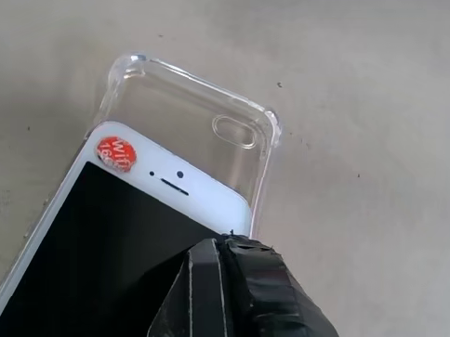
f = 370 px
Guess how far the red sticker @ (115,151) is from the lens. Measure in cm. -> Estimated at 11.1 cm.
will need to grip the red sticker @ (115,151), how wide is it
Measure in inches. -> It's about 0.5 in across.
